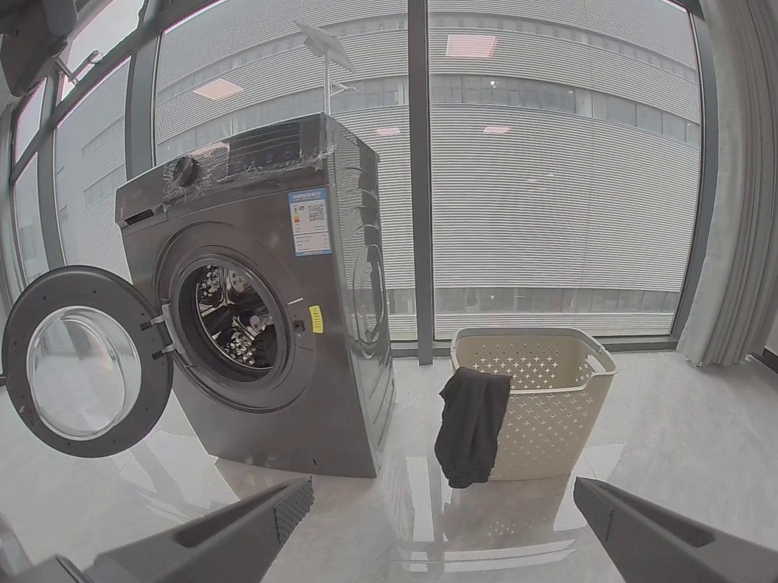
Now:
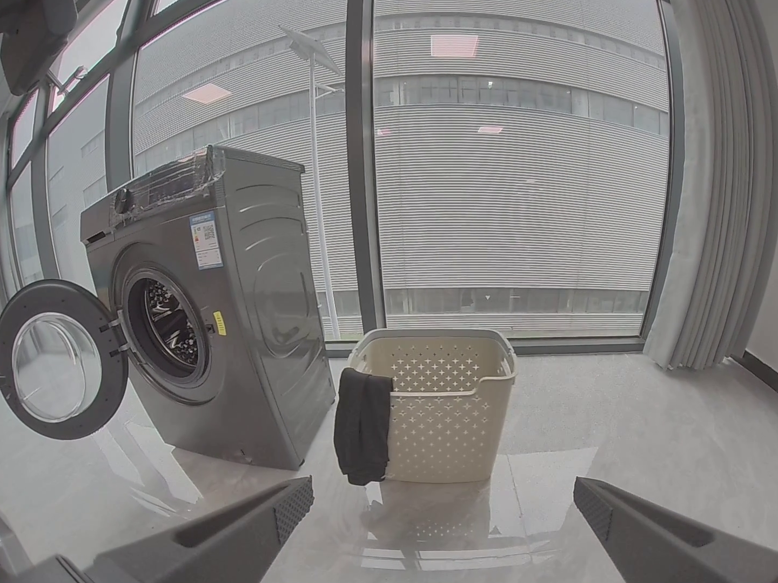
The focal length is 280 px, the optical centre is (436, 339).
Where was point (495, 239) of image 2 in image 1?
[545, 240]
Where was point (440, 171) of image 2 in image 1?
[496, 170]
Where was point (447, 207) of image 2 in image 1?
[502, 207]
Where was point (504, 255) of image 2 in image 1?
[554, 255]
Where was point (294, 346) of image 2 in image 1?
[375, 346]
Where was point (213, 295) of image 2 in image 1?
[312, 286]
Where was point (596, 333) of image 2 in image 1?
[632, 332]
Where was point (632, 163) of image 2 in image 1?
[669, 171]
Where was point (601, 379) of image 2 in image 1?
[644, 375]
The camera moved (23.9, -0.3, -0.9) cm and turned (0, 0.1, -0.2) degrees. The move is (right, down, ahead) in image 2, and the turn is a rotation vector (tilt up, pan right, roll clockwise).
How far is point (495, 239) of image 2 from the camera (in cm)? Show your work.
In image 1: (545, 240)
Lens distortion: too large to triangulate
Depth by eye ≈ 121.0 cm
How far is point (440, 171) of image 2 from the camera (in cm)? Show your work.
In image 1: (496, 170)
Lens distortion: too large to triangulate
Depth by eye ≈ 108.3 cm
